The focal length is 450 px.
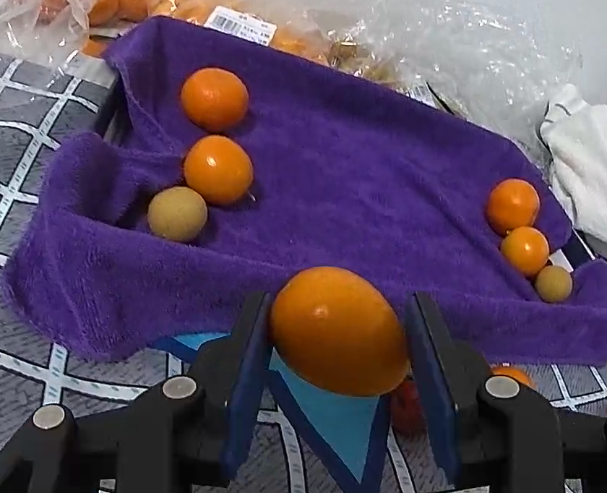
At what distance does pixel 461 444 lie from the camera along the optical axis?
70mm

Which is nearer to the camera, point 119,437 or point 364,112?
point 119,437

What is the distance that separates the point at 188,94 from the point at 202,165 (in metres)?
0.07

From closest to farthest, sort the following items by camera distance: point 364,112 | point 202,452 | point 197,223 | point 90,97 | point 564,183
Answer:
1. point 202,452
2. point 197,223
3. point 90,97
4. point 364,112
5. point 564,183

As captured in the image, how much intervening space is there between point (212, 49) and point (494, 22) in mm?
305

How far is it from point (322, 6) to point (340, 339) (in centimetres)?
36.7

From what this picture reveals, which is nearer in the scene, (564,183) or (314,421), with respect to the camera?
(314,421)

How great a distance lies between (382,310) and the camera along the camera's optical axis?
114mm

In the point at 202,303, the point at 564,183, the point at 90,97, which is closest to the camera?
the point at 202,303

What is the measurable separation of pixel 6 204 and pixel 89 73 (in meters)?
0.12

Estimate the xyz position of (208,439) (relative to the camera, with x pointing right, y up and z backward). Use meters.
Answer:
(-0.017, -0.035, -0.074)

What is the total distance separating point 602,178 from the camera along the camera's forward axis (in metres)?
0.36

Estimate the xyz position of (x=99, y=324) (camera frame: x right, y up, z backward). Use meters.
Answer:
(-0.069, -0.028, -0.139)

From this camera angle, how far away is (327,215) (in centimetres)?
24.3

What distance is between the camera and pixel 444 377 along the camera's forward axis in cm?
8.4

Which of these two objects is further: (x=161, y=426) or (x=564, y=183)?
(x=564, y=183)

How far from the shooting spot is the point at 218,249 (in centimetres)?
19.5

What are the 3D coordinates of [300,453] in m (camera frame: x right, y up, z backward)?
(-0.002, -0.075, -0.148)

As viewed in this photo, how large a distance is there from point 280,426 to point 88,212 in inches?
4.08

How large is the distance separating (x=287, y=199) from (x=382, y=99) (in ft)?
0.47

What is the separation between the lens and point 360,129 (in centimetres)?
33.1

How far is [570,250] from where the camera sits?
299 mm

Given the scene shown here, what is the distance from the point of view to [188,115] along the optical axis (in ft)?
0.81
